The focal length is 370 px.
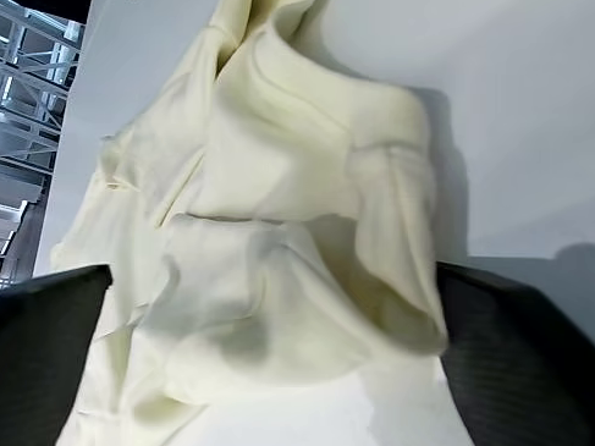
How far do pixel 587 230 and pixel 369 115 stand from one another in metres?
0.058

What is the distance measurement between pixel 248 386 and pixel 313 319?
25 millimetres

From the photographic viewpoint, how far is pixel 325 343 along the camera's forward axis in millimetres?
77

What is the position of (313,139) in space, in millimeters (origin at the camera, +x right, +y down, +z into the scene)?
(5, -26, 121)

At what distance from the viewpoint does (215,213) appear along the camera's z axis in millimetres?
151

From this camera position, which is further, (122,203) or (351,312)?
(122,203)

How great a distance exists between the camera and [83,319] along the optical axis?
8.5 centimetres

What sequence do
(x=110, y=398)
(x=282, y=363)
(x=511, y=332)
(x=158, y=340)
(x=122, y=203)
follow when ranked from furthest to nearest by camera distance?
(x=122, y=203) → (x=110, y=398) → (x=158, y=340) → (x=282, y=363) → (x=511, y=332)

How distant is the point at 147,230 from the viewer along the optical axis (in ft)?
0.690

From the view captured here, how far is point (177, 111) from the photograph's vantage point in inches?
8.35

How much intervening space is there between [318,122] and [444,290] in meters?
0.070

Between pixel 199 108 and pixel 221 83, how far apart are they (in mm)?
39

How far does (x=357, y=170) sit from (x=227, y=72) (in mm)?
86

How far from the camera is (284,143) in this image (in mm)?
127

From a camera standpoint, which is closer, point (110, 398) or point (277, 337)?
point (277, 337)

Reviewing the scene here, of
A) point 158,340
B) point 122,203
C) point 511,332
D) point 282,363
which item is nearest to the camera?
point 511,332

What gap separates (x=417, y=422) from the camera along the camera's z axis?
0.091 metres

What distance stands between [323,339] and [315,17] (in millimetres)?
158

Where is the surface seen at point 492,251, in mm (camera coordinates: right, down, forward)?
(49, 7, 93)

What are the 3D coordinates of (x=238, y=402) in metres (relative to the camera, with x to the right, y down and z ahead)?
(-0.022, 0.066, 0.129)

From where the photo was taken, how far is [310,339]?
0.257ft

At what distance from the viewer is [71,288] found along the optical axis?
0.081 meters
